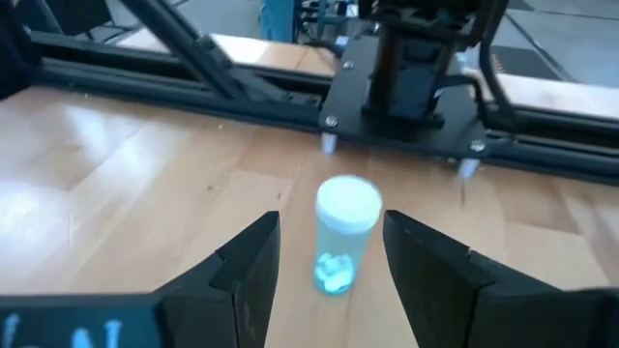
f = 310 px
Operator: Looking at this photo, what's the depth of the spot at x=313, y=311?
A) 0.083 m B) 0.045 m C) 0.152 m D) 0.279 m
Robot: C
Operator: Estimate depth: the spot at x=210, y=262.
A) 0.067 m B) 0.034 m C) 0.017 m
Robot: A
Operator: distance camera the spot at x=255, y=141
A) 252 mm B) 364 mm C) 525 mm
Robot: A
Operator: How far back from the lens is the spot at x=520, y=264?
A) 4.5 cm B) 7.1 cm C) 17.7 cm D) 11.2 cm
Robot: C
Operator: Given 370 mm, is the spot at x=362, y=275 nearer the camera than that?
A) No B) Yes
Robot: B
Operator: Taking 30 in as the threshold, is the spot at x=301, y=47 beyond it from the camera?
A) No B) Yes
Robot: A
